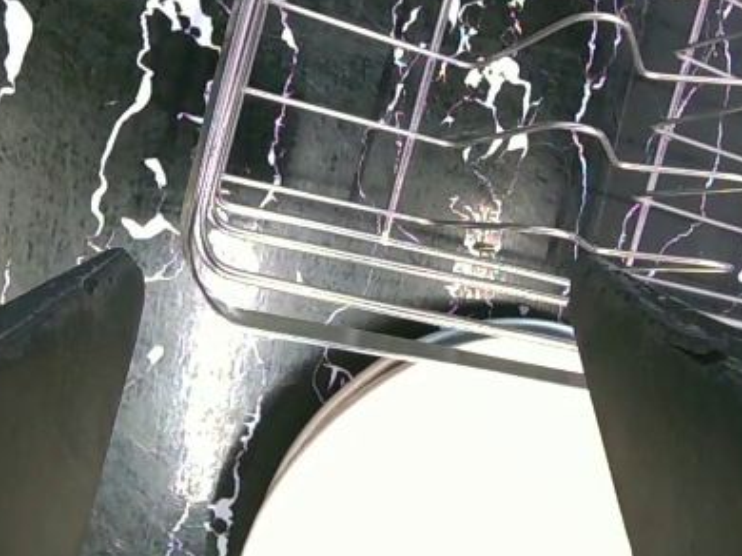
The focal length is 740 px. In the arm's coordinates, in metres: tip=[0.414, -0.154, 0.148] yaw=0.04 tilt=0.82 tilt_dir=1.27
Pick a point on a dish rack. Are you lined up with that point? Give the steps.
Dish rack: at (320, 254)
Where the gripper would land if lowered straight down: (238, 193)
Gap right in the image ~ 0.031 m
Gap up in the image ~ -0.024 m
Image right, in the arm's axes = (cos(yaw), sin(yaw)) = (cos(0.04), sin(0.04)) = (0.999, 0.040)
Image up, in the arm's axes = (-sin(yaw), cos(yaw)) = (-0.040, 0.999)
Move = gap right * image right + gap up * image up = 0.031 * (0.999, 0.040) + (-0.024) * (-0.040, 0.999) = (0.032, -0.023) m
New position = tip + move = (0.414, -0.154) + (0.032, -0.023) = (0.446, -0.177) m
Length of the move = sqrt(0.032**2 + (-0.023)**2) = 0.039 m
Lined up (within 0.02 m)? 0.039 >= 0.02, so no
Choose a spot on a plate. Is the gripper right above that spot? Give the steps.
Plate: at (448, 501)
Where the gripper would land if lowered straight down: (238, 193)
Gap right in the image ~ 0.082 m
Gap up in the image ~ -0.127 m
Image right, in the arm's axes = (cos(yaw), sin(yaw)) = (cos(0.04), sin(0.04)) = (0.999, 0.040)
Image up, in the arm's axes = (-sin(yaw), cos(yaw)) = (-0.040, 0.999)
Move = gap right * image right + gap up * image up = 0.082 * (0.999, 0.040) + (-0.127) * (-0.040, 0.999) = (0.087, -0.124) m
New position = tip + move = (0.414, -0.154) + (0.087, -0.124) = (0.501, -0.278) m
Length of the move = sqrt(0.087**2 + (-0.124)**2) = 0.151 m
Lined up (within 0.02 m)? 0.151 >= 0.02, so no
